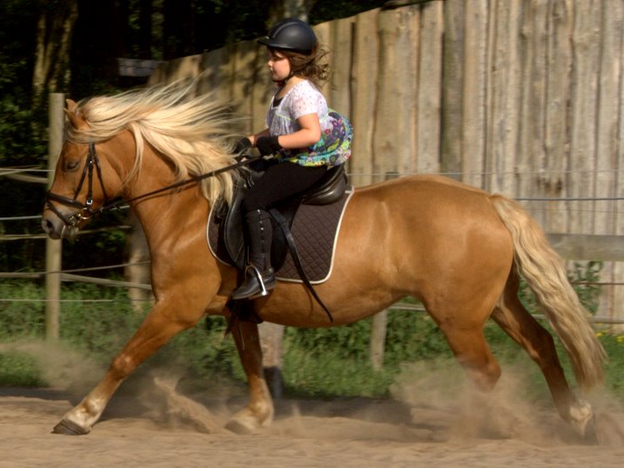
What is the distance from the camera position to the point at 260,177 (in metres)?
12.4

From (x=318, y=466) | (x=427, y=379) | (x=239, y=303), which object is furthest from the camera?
(x=427, y=379)

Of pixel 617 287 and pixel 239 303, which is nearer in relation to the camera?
pixel 239 303

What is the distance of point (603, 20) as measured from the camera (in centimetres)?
1635

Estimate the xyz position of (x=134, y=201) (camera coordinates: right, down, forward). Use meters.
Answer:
(-1.14, -0.21, 12.89)

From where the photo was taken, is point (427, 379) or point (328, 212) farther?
point (427, 379)

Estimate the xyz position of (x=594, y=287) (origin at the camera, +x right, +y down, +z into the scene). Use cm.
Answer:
(235, 44, 1677)

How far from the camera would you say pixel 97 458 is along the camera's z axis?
10957mm

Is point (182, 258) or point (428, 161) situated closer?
point (182, 258)

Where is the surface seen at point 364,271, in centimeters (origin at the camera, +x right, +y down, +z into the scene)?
(32, 23, 1233)

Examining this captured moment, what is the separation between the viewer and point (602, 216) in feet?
54.8

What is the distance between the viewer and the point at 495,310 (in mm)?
12926

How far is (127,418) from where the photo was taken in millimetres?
13723

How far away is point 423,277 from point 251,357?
74.2 inches

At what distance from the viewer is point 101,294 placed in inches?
766

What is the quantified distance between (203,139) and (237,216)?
37.5 inches

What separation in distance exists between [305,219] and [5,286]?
311 inches

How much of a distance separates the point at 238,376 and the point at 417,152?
2462 millimetres

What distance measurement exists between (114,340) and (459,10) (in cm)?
407

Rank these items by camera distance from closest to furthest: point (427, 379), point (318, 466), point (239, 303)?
point (318, 466)
point (239, 303)
point (427, 379)

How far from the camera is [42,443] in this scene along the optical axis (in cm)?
1166

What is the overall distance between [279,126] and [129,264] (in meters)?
6.25

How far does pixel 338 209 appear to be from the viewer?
12454mm
